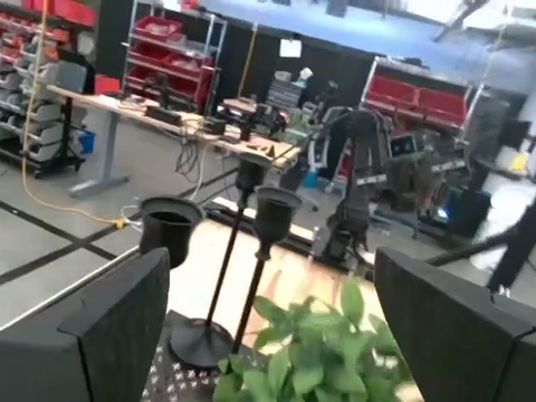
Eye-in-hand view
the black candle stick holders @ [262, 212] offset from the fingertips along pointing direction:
111 millimeters
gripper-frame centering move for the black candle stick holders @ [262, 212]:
right 2 millimeters; down 25 millimeters
